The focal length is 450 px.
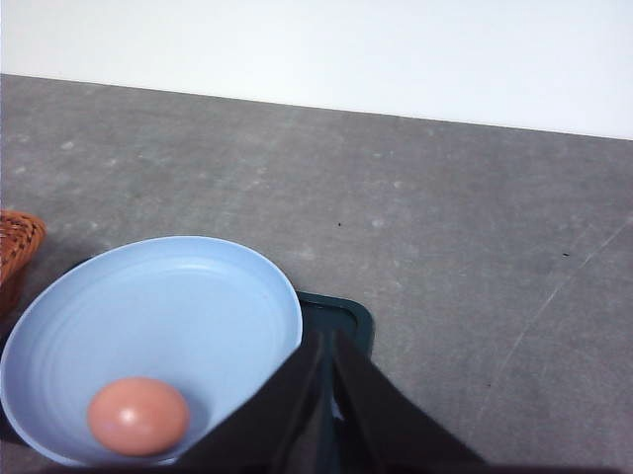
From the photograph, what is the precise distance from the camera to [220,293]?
1.227ft

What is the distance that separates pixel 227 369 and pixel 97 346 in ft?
0.33

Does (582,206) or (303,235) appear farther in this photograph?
(582,206)

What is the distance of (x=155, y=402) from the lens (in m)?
0.26

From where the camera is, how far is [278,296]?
0.36 m

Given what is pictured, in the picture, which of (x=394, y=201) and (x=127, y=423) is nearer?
(x=127, y=423)

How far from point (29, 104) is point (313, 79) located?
0.43 metres

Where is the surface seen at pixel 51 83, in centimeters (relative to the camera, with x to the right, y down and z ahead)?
(-45.9, -25.7, 75.5)

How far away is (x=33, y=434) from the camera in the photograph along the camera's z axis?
0.853 ft

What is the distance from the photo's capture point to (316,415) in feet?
0.31

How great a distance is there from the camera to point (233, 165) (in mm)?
565

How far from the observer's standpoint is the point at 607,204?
1.713 ft

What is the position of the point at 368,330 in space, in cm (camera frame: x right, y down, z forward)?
(3.5, 7.6, 35.7)

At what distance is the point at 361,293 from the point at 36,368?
0.25 metres

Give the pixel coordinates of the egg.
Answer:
[137,417]

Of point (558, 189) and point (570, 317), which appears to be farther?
point (558, 189)

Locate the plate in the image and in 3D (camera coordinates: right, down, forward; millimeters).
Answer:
[179,307], at (-118, 58, 363)

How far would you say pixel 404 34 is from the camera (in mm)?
626

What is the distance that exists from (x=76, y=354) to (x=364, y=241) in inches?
10.54
